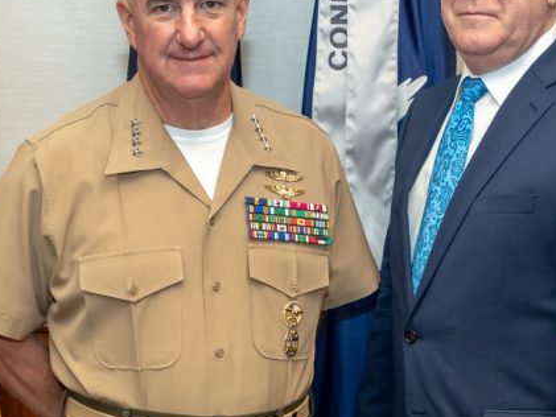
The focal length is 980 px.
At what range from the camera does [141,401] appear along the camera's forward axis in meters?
1.54

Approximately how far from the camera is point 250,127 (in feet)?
5.43

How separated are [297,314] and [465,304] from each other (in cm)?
28

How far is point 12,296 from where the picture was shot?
5.16ft

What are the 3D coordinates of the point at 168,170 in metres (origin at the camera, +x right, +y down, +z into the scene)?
(-0.17, -0.06, 1.55)

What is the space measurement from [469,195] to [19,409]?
4.30ft

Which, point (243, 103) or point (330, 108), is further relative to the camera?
point (330, 108)

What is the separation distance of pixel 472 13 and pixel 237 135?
43 cm

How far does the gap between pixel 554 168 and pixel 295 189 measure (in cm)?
44

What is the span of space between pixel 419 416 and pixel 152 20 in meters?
0.74

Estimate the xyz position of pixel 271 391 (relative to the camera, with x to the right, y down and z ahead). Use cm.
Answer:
(-1, 29, 156)

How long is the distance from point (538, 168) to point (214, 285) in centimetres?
53

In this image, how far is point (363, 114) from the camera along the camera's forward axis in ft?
6.59

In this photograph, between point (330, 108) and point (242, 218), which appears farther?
point (330, 108)

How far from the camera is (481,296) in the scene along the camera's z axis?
1.46 m

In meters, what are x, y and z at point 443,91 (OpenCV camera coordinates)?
(0.29, -0.21, 1.71)

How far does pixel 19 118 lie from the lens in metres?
2.29

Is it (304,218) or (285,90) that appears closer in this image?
(304,218)

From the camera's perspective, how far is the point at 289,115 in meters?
1.74

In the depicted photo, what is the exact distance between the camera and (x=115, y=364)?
155 cm

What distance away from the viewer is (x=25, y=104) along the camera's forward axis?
228cm
